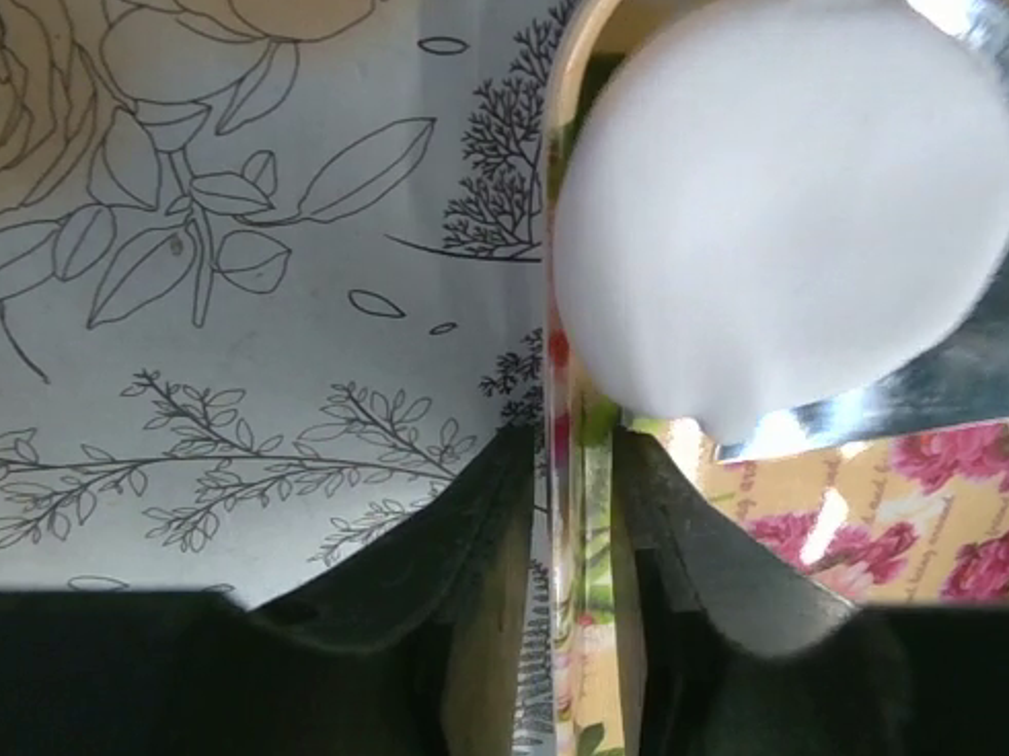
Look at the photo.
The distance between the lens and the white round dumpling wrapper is 0.103 metres.
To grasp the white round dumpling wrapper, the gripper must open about 0.058 metres.
